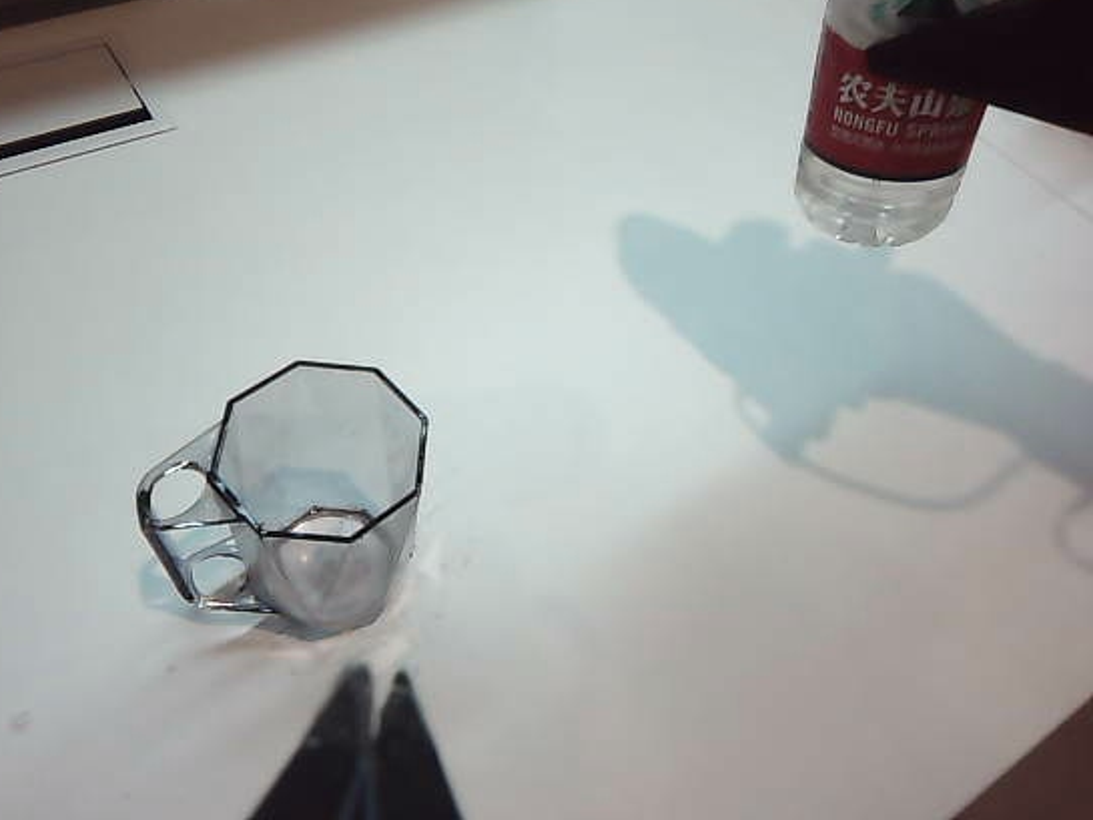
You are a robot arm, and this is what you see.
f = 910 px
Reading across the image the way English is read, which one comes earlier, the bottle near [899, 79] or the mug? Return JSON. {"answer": "the mug"}
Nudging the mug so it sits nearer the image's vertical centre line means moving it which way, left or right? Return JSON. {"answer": "right"}
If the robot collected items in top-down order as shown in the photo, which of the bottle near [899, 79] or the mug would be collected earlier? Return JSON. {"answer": "the bottle"}
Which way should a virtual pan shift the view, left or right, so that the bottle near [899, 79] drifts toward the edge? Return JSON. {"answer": "left"}
